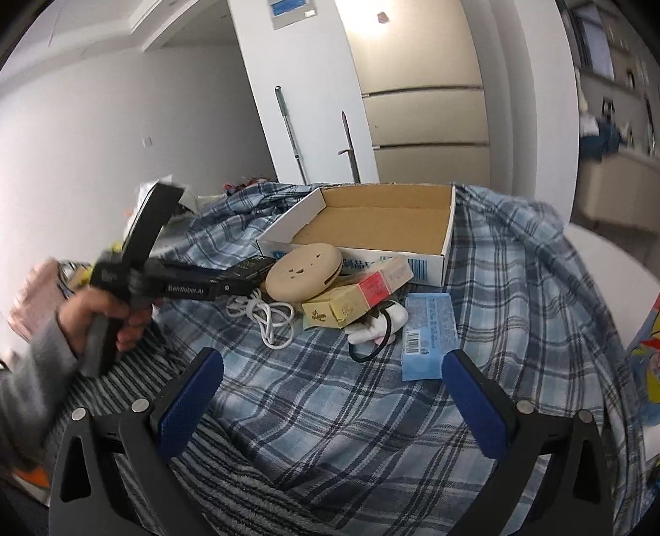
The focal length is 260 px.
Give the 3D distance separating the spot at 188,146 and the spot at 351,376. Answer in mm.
3118 mm
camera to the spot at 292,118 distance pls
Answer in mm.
1634 mm
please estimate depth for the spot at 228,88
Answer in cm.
267.2 cm
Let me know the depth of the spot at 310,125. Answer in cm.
162.7 cm
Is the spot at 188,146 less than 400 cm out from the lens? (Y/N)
Y
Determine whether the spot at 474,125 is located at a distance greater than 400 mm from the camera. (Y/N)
Y
